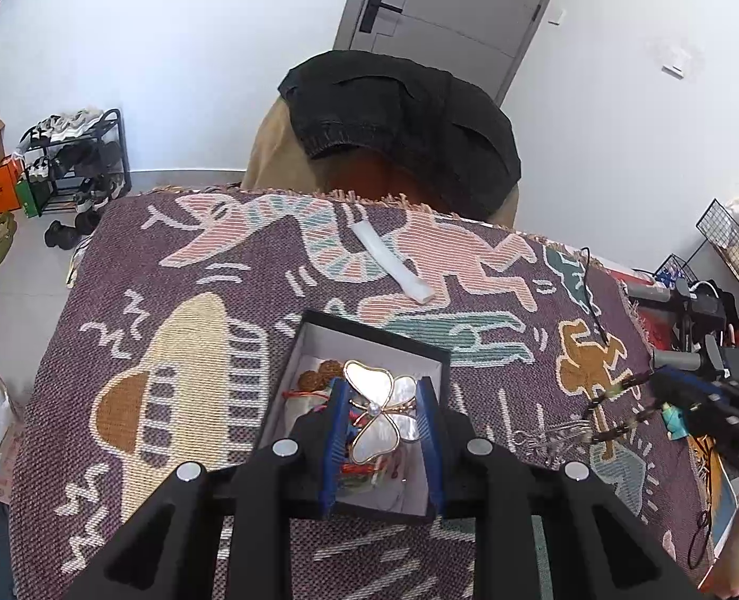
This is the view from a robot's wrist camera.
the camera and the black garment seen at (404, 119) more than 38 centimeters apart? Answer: yes
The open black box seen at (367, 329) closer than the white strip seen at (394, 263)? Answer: yes
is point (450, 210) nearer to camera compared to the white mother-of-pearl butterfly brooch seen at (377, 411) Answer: no
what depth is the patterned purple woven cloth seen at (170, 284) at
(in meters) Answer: Measured from the camera, the patterned purple woven cloth seen at (170, 284) is 0.261 meters away.
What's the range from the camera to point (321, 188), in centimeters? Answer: The camera sees point (321, 188) at a depth of 49.7 centimeters.
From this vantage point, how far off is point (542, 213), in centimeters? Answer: The estimated depth of point (542, 213) from the camera is 118.1 centimeters.
